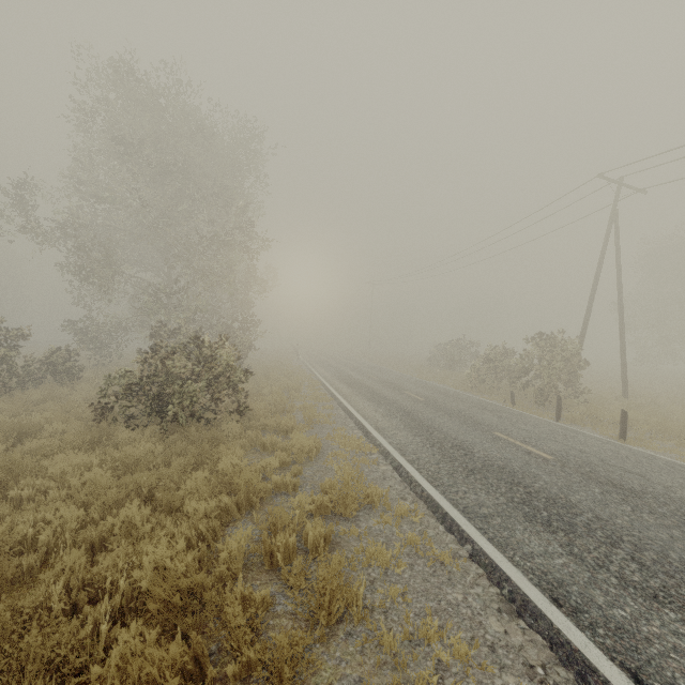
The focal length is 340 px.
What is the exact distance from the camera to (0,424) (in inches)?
344

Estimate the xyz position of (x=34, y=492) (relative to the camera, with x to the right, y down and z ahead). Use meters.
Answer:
(-5.47, 2.67, 6.09)

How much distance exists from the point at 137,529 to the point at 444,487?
538 centimetres

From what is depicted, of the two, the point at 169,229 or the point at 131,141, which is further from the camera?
the point at 169,229

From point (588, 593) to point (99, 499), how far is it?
22.6 feet

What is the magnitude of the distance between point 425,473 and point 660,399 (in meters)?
19.0

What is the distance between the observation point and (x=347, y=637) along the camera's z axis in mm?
3482

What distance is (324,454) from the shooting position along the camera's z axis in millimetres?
8789

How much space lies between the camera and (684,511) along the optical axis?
5887 millimetres

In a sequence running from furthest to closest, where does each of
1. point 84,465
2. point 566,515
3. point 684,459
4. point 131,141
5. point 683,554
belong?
1. point 131,141
2. point 684,459
3. point 84,465
4. point 566,515
5. point 683,554

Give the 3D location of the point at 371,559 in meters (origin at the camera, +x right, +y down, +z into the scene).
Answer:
(0.41, 2.98, 4.71)

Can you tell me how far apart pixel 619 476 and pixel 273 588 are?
7474mm

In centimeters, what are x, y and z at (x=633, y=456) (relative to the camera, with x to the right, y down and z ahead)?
(758, 297, 893)

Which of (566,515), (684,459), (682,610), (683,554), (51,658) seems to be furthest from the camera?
(684,459)

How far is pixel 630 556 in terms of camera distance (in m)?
4.61

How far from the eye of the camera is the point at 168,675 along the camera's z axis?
2.55 m

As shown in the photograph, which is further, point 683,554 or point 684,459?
point 684,459

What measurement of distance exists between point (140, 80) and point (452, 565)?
938 inches

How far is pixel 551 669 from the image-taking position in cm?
321

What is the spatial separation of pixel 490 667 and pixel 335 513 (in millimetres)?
3111

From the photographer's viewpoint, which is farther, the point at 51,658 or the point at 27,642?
the point at 27,642

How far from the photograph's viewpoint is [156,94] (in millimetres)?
17984
